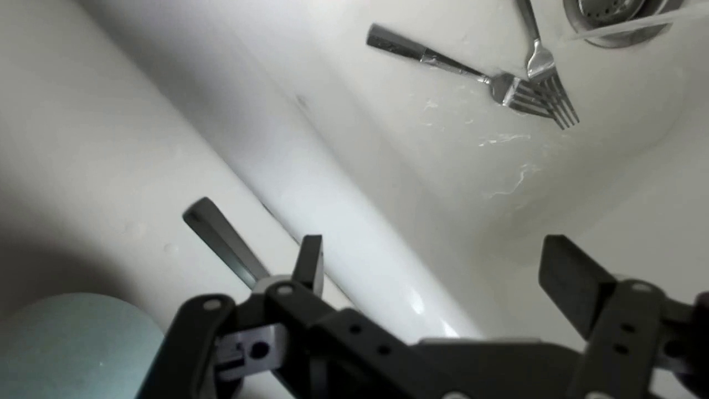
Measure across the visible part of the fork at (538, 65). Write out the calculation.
Real size: about 2.6 cm
Edge pixels: (527, 70), (553, 59)
Apparent size = sqrt((553 - 527)^2 + (70 - 59)^2) = 28 px
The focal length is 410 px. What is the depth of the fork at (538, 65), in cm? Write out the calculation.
Distance = focal length * real size / apparent size = 410 * 2.6 / 28 = 38.1 cm
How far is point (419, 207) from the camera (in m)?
0.365
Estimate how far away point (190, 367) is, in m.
0.086
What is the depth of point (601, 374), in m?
0.074
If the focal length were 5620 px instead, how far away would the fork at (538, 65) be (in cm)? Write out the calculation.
Distance = focal length * real size / apparent size = 5620 * 2.6 / 28 = 521.9 cm
